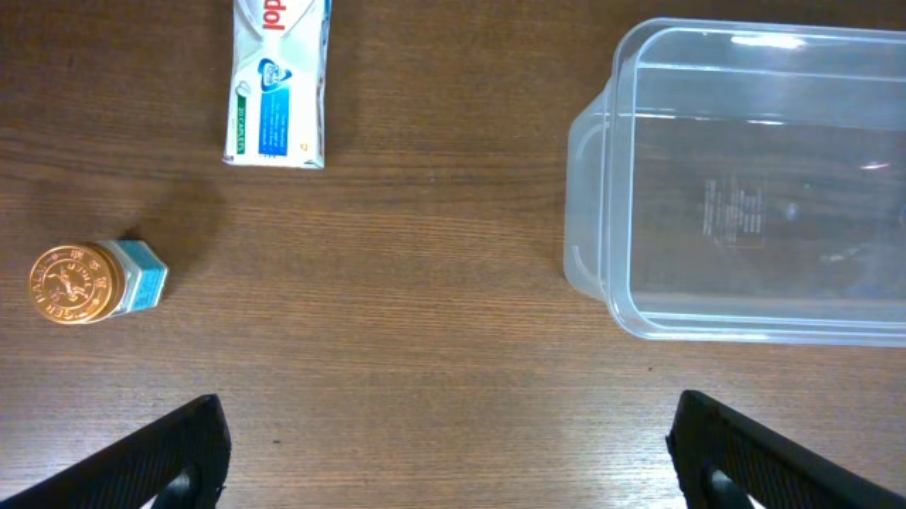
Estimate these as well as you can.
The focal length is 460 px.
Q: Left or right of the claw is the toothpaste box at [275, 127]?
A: left
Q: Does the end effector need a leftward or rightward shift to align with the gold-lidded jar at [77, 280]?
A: left
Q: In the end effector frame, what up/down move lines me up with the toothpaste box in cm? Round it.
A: up: 3 centimetres
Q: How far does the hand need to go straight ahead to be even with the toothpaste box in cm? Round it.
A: roughly 17 centimetres
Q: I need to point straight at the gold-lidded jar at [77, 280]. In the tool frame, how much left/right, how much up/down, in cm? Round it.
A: left: 18 centimetres / down: 3 centimetres
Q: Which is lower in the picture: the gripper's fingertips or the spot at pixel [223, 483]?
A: the spot at pixel [223, 483]
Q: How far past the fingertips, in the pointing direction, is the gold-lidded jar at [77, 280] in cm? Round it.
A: roughly 12 centimetres
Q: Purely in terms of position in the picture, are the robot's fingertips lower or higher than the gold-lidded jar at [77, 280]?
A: lower
